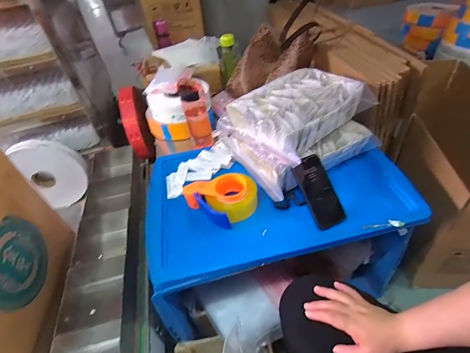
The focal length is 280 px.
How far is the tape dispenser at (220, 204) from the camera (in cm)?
69.7
